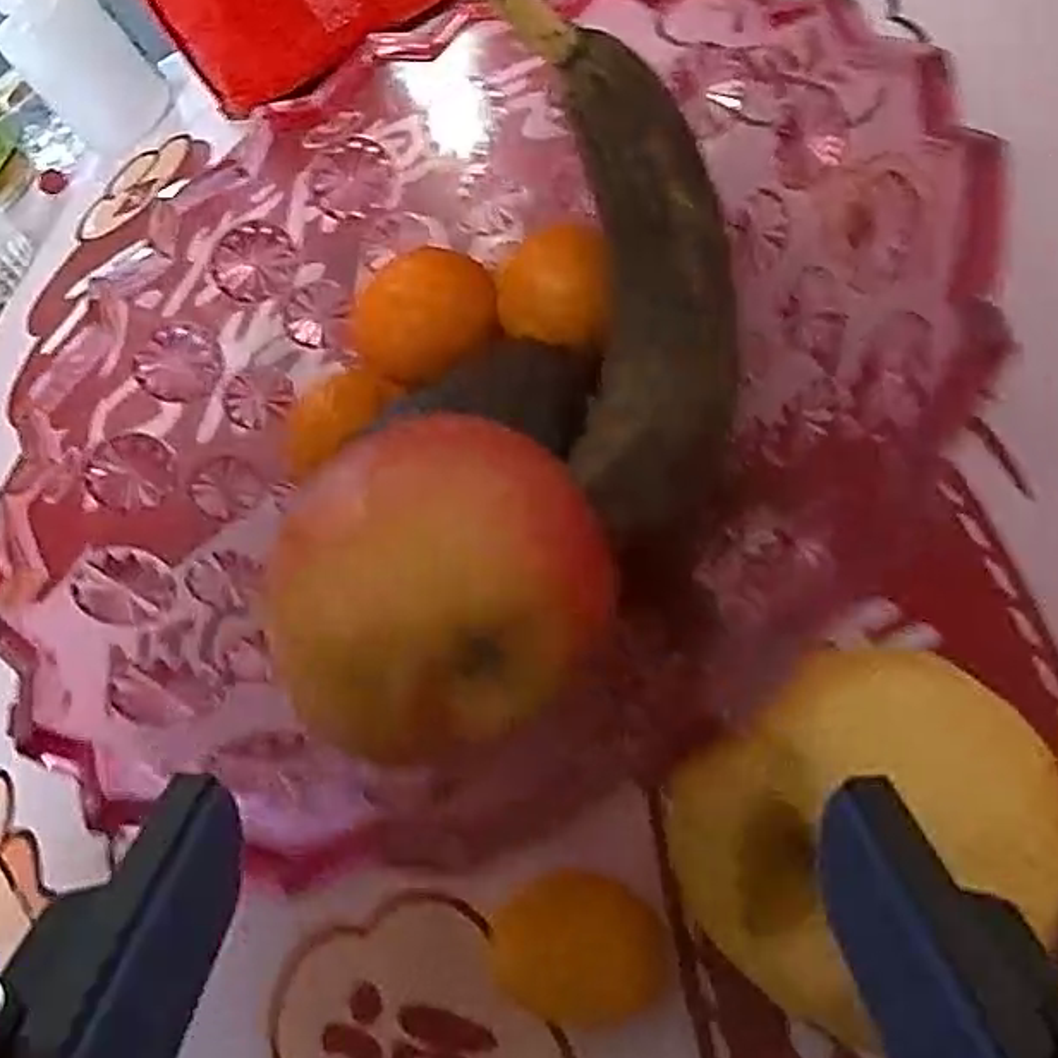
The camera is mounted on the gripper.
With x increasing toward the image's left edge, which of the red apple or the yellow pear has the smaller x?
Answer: the yellow pear
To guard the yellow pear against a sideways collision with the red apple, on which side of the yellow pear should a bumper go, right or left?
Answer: left
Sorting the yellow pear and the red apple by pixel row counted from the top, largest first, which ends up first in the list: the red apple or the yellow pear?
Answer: the yellow pear
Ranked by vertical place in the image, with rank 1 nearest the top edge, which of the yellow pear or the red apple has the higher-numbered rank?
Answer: the yellow pear
